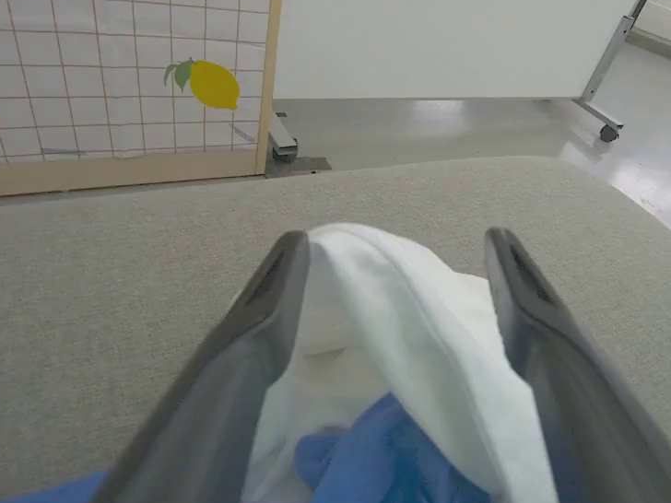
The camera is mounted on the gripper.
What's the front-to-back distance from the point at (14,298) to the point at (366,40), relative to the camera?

Roughly 755 millimetres.

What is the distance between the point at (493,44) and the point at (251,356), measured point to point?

Around 1281 millimetres, point to point.

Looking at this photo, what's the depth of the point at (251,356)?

Roughly 81 millimetres.

